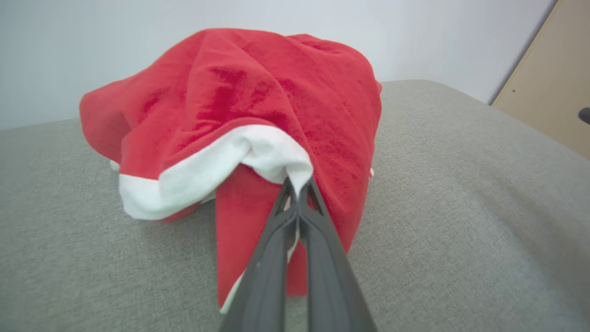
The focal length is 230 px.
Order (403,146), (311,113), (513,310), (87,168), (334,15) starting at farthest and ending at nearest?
1. (334,15)
2. (403,146)
3. (87,168)
4. (513,310)
5. (311,113)

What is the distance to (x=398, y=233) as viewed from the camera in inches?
7.06

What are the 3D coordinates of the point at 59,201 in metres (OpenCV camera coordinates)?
(-0.174, 0.032, 0.160)

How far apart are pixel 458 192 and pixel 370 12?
1.632 ft

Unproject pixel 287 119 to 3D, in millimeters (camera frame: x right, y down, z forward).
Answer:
(-3, -20, 113)

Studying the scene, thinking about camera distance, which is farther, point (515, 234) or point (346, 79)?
point (515, 234)

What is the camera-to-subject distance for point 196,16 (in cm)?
38.3

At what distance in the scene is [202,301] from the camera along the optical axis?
125mm

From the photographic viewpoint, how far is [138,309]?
0.384 feet

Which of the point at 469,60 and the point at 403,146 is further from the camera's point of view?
the point at 469,60

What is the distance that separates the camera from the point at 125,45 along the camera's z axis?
358mm

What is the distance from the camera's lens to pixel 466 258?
0.175 metres

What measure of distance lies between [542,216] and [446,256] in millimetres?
156

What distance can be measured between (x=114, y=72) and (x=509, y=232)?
1.887 ft

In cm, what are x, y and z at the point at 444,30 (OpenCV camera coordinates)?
(47.5, -40.3, 68.4)

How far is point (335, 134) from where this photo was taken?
0.127m

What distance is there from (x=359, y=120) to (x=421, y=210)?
11.9 centimetres

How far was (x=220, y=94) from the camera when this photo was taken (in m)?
0.109

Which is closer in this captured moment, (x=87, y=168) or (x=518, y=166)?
(x=87, y=168)

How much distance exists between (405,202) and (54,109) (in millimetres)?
538

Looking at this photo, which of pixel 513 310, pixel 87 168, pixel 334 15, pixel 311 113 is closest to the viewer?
pixel 311 113

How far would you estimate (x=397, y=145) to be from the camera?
277mm

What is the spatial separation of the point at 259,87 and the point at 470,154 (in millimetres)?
311
